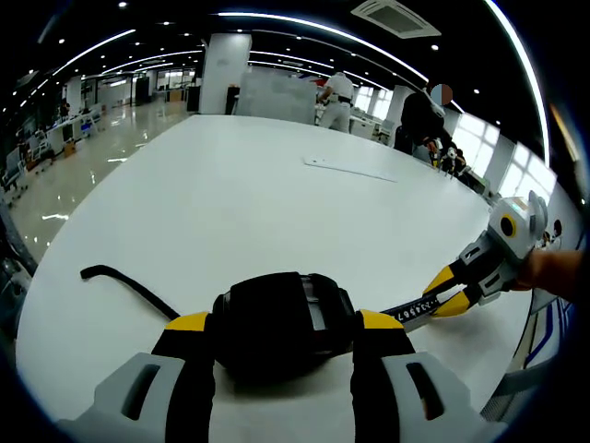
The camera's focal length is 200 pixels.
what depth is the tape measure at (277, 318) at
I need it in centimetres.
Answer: ~8.0cm
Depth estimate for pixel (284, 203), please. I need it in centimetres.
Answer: ~30.0cm
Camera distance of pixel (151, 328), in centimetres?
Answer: ~11.7cm
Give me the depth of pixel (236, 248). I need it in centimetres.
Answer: ~21.0cm
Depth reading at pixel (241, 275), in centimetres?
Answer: ~18.5cm
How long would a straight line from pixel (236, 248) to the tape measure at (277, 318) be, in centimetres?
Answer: ~14.2cm
